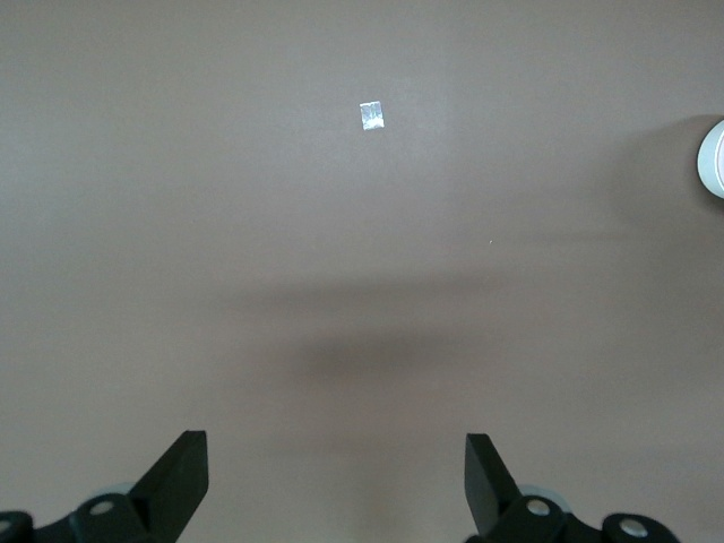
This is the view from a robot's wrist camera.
How much distance separates the camera from pixel column 53, row 39?
a) 1.057 metres b) 0.504 metres c) 2.215 metres d) 0.240 metres
Answer:
b
Please give distance of pixel column 421, row 502 from the table at pixel column 337, row 464.
a) 0.230 metres b) 0.130 metres
Answer:
b
how far away is the table at pixel column 337, row 464 from the camera in this shot
a) 1.217 metres b) 0.601 metres
Answer:
b
Range to pixel column 549, row 105?
a) 0.507 metres b) 1.015 metres
Answer:
a
Pixel column 421, row 502 — depth?
a) 0.609 metres b) 1.123 metres
Answer:
a
Checking: how far is pixel column 515, row 261 from my camera right now?
a) 0.275 metres b) 0.070 metres c) 0.542 metres d) 0.139 metres
Answer:
c
